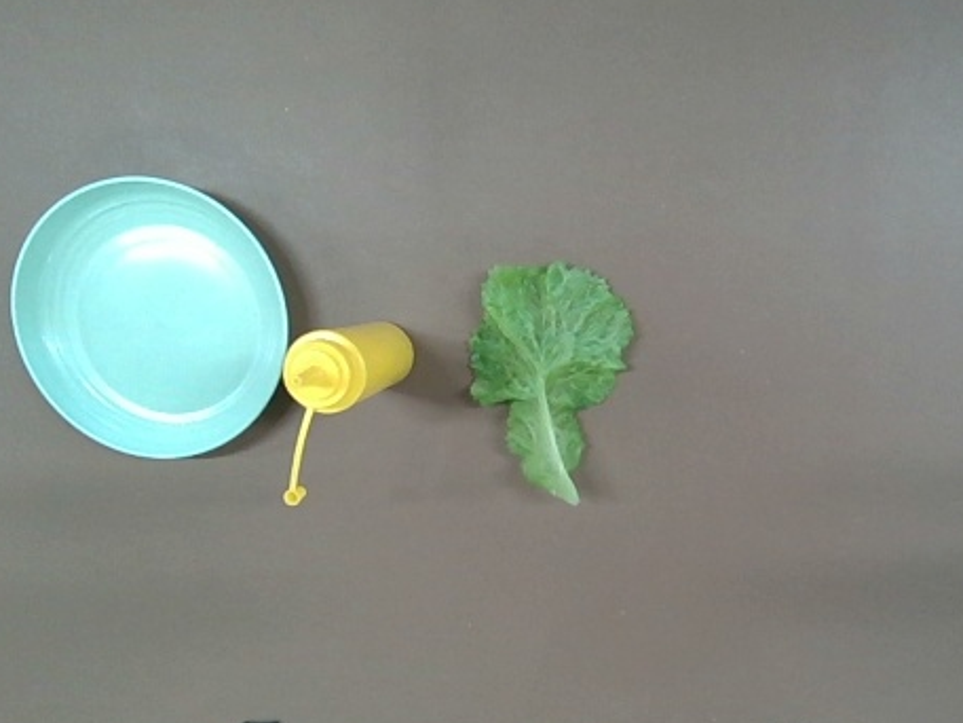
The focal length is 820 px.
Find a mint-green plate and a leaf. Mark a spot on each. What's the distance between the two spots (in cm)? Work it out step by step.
Mint-green plate: at (150, 328), depth: about 59.7 cm
Leaf: at (550, 341), depth: about 58.0 cm
Difference across the image: about 29.4 cm
Depth difference = 59.7 - 58.0 = 1.7 cm
Straight-line distance = sqrt(difference across the image^2 + depth difference^2) = sqrt(29.4^2 + 1.7^2) = 29.4 cm
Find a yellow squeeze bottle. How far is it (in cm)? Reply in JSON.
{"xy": [338, 366], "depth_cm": 45.5}
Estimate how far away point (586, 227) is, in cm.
58.3
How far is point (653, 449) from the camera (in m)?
0.616
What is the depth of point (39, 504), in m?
0.635
